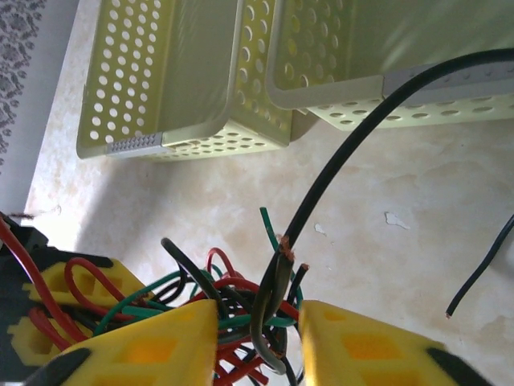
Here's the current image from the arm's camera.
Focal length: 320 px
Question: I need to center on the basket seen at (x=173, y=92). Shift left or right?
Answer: For the basket seen at (x=173, y=92), it's left.

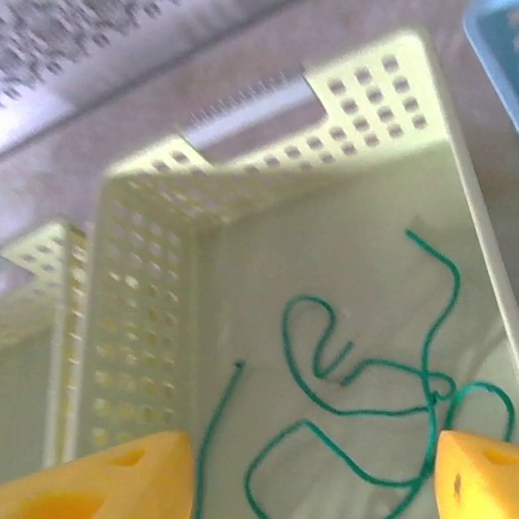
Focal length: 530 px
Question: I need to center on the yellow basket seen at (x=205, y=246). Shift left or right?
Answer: For the yellow basket seen at (x=205, y=246), it's left.

